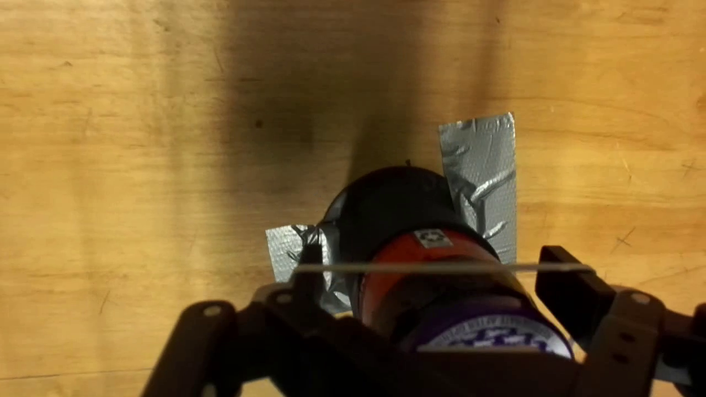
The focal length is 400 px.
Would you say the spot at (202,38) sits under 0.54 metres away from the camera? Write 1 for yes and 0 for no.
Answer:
1
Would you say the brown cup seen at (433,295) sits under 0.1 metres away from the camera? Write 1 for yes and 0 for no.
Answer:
0
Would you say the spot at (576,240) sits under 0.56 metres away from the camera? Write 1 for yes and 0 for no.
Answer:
1
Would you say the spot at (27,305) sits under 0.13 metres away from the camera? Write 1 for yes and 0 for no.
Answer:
0
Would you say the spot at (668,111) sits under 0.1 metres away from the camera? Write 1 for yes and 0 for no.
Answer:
0
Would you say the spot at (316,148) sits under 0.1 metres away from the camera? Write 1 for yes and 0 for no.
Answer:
0
